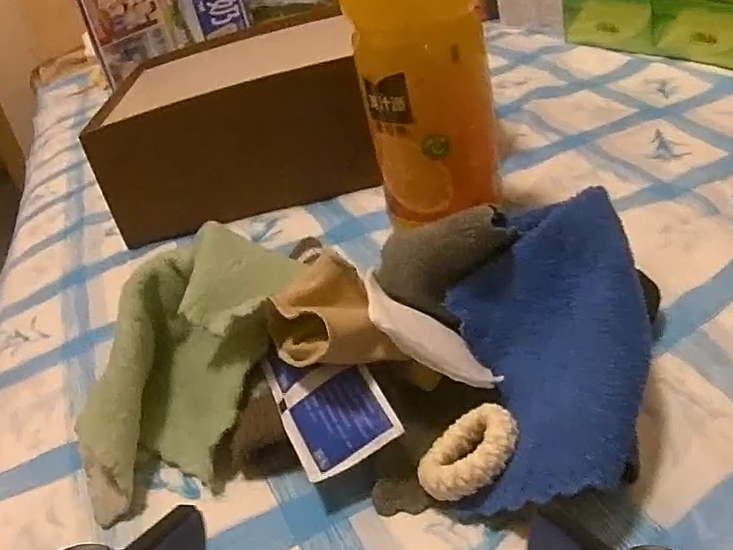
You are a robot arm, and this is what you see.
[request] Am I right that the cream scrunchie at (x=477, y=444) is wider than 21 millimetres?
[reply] Yes.
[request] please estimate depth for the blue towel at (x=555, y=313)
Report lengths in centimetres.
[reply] Roughly 29.1 centimetres.
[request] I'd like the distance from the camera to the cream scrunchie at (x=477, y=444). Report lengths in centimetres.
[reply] Roughly 30.0 centimetres.
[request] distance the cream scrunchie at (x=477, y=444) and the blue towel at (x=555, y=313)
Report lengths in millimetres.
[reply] Roughly 70 millimetres.
